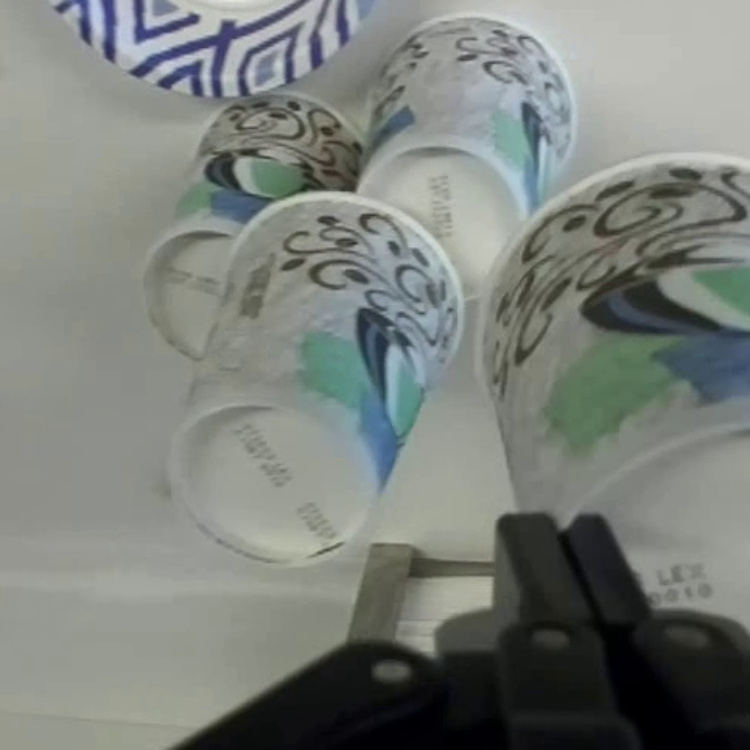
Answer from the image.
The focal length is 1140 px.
If this photo were mirrored horizontally, which would appear on the left, the top cup at pixel (473, 97) or the white patterned cup at pixel (335, 338)?
(A) the white patterned cup
(B) the top cup
=> (B) the top cup
If I poke the right side of the white patterned cup at pixel (335, 338), as seen in the image, does it move closer to the top cup at pixel (473, 97)?
(A) yes
(B) no
=> (B) no
